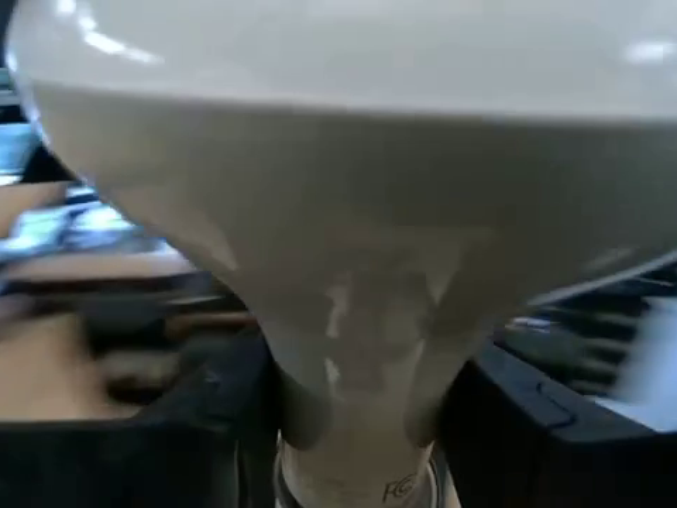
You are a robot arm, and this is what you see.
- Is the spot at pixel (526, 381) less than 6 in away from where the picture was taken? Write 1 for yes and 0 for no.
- 1
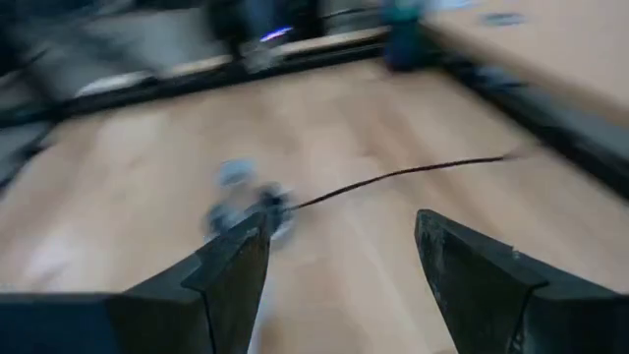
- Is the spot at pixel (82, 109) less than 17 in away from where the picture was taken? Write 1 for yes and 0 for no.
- 0
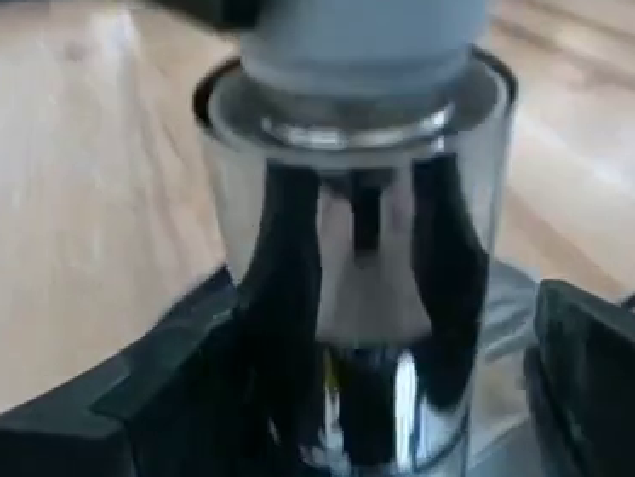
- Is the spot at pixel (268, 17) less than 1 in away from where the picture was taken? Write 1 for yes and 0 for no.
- 0
